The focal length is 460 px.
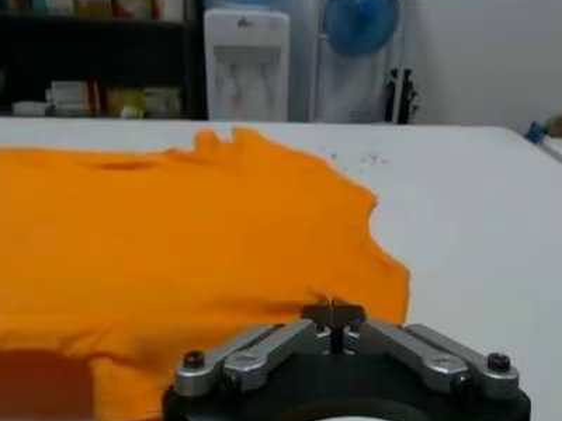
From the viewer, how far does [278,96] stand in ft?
5.68

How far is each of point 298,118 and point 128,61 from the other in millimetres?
769

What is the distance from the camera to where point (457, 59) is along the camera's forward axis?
2011 mm

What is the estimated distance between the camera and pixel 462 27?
1.95 metres

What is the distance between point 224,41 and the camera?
5.293 ft

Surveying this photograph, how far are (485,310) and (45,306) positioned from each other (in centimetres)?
32.8

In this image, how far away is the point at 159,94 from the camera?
1953 millimetres

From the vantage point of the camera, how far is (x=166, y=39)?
194.7 cm

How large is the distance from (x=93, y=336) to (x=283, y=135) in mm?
488

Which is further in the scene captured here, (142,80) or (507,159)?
(142,80)

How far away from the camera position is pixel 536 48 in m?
1.99

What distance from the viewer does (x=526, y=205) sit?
0.53 m

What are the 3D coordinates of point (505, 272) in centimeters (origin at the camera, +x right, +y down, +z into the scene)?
(20.2, 5.6, 40.3)

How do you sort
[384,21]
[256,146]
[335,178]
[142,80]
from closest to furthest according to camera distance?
[335,178], [256,146], [384,21], [142,80]

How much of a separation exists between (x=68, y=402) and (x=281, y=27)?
152.7cm

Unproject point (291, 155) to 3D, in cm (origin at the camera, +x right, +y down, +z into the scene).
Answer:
(1.5, -7.5, 62.1)

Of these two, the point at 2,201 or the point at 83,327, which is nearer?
the point at 83,327

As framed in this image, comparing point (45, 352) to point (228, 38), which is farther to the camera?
point (228, 38)

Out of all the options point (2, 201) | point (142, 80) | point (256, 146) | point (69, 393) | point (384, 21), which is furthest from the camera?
point (142, 80)

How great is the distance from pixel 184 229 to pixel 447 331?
25.3cm

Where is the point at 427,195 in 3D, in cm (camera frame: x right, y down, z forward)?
(17.7, -1.8, 54.3)

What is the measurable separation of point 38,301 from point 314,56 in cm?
157.3

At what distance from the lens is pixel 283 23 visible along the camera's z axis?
5.242 feet
